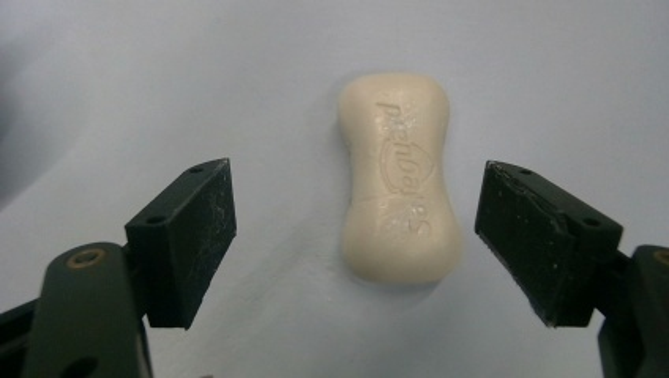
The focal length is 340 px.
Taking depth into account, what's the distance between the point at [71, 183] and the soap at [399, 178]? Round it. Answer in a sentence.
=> I'd say 16 cm.
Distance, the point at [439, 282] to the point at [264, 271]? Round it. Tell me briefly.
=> Around 8 cm.
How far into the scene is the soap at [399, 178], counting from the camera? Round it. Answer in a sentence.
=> I'd say 14 cm.
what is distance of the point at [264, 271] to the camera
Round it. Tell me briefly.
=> 16 cm or so.
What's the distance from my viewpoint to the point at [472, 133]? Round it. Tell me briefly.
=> Around 18 cm.
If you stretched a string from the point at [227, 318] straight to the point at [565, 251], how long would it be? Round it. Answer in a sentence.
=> They're about 14 cm apart.
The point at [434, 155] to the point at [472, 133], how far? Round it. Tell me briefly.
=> Somewhere around 5 cm.
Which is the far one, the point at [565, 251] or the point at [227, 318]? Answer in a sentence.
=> The more distant is the point at [227, 318].
